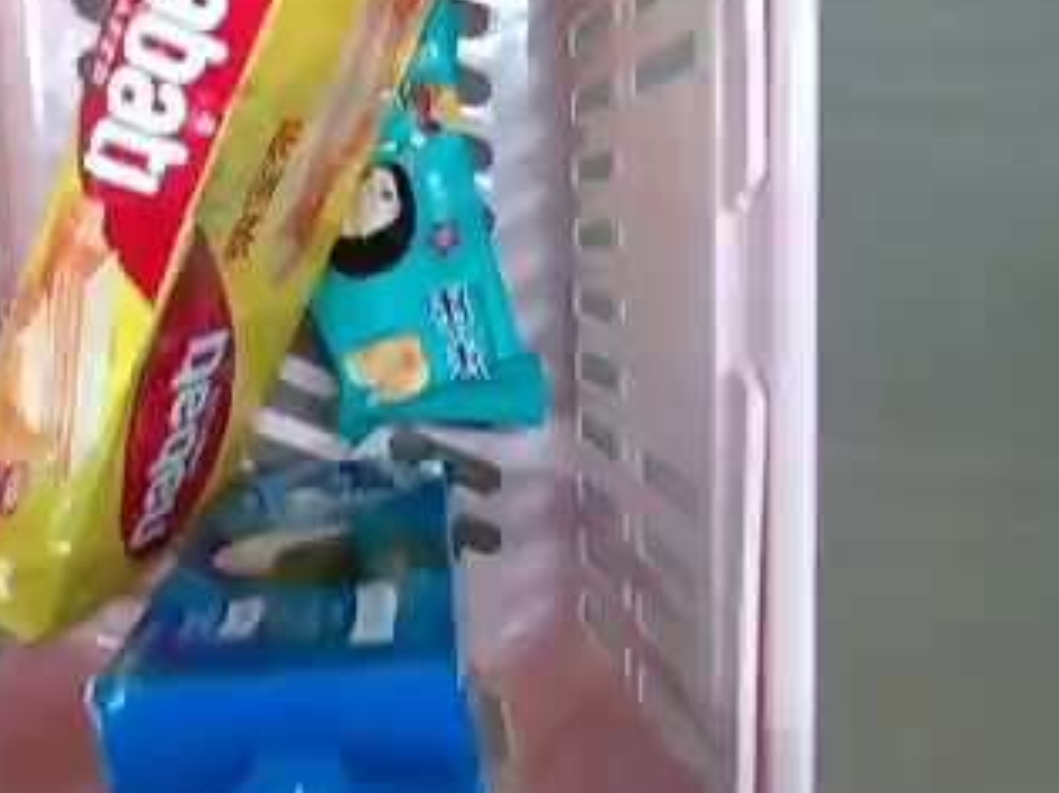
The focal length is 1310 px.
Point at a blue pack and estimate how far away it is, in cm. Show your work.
Pixel: (284, 724)
Edge pixels: (106, 759), (470, 713)
Size in pixels = sqrt((470 - 106)^2 + (759 - 713)^2) = 367 px
True size ≈ 5.7 cm
Depth = focal length * true size / size in pixels = 1310 * 5.7 / 367 = 20.3 cm
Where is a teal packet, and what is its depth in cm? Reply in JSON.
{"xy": [411, 304], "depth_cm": 33.2}
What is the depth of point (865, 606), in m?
0.380
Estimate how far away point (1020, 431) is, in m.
0.372
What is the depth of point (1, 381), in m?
0.274
